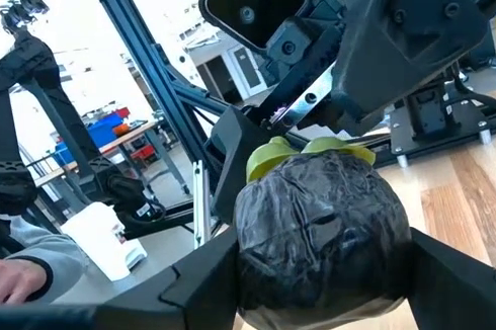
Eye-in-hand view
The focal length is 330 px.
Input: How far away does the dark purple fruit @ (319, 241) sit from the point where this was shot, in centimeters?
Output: Looks like 7.7 centimeters.
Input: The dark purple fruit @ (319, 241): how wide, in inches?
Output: Roughly 1.7 inches.
